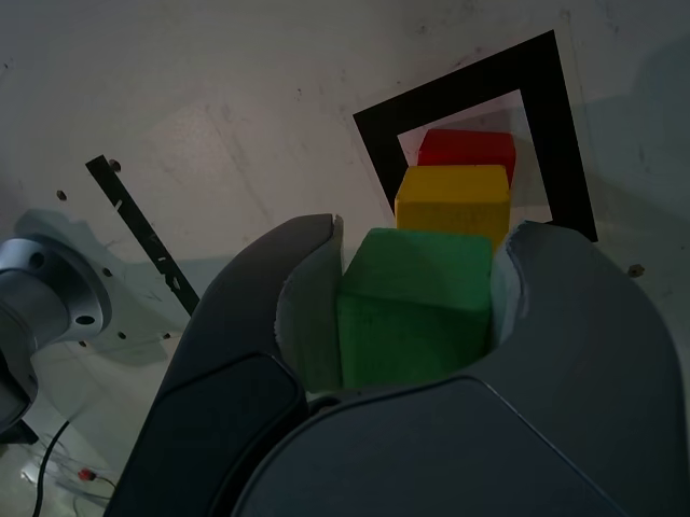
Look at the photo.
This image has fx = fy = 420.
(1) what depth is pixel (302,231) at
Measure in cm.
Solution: Looking through the camera, pixel (302,231) is about 10.2 cm away.
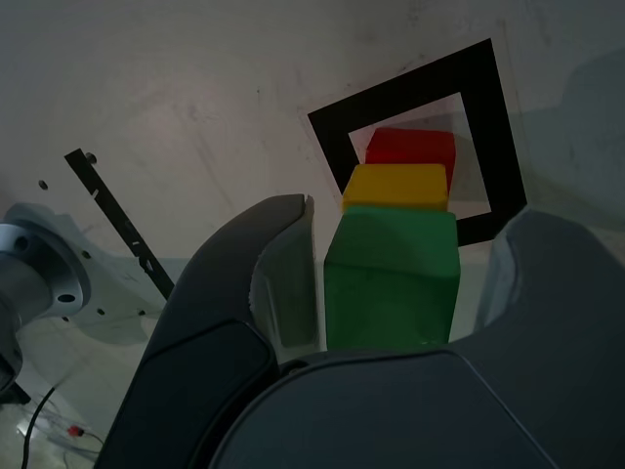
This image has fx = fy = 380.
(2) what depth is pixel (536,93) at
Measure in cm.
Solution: Looking through the camera, pixel (536,93) is about 18.1 cm away.
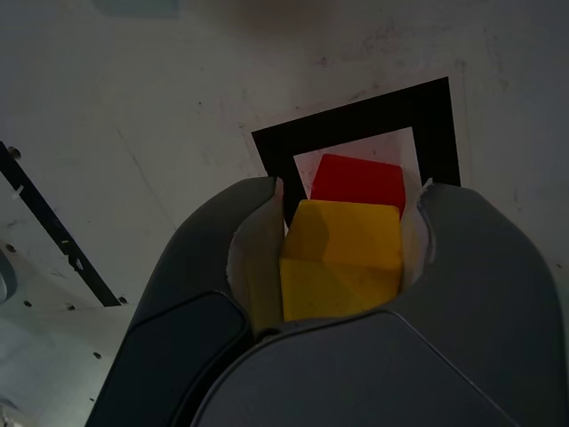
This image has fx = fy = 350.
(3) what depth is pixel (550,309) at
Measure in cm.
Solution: Looking through the camera, pixel (550,309) is about 6.0 cm away.
